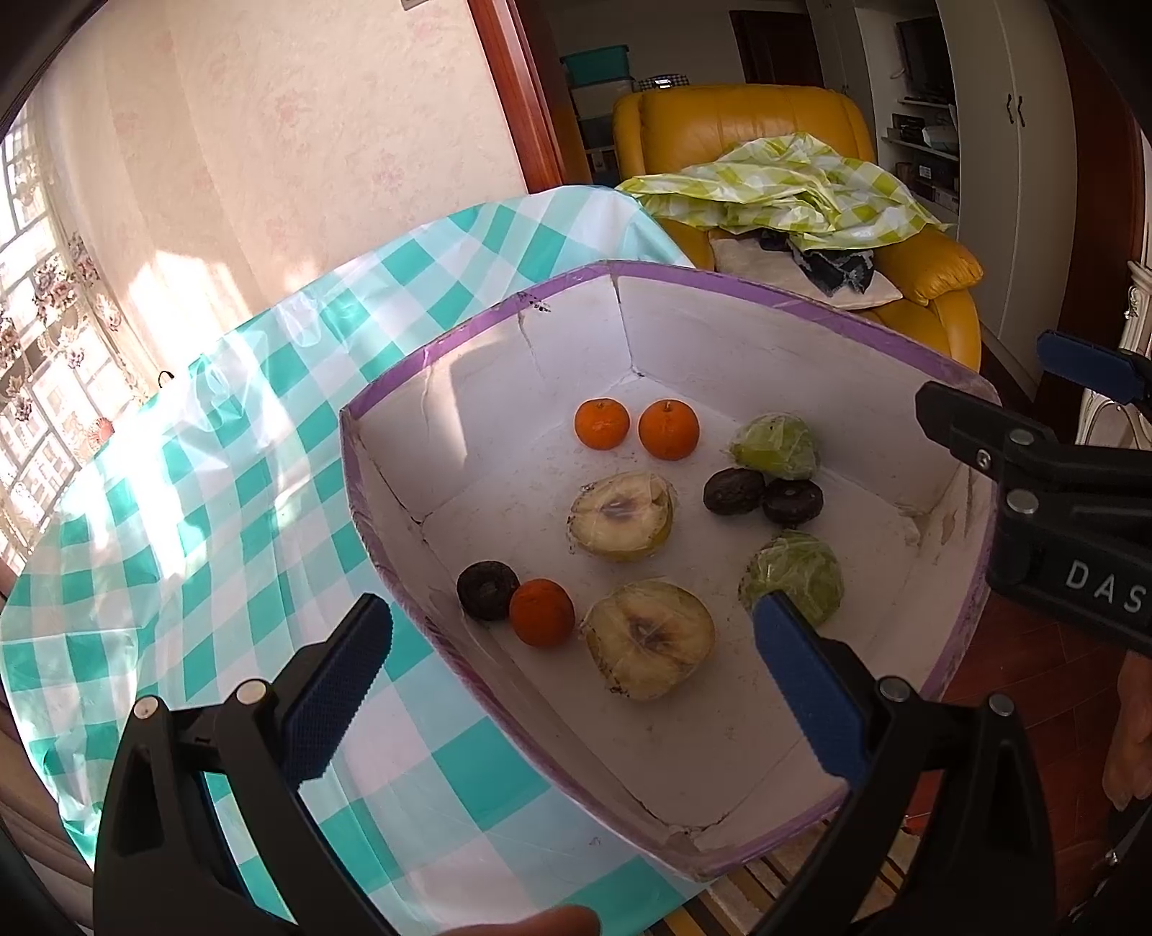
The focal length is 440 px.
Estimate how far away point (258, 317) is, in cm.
46.5
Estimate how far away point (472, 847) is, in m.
0.16
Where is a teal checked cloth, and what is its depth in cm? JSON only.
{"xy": [201, 551], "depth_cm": 39.4}
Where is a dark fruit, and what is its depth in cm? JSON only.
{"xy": [734, 492], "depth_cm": 25.2}
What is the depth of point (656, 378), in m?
0.38
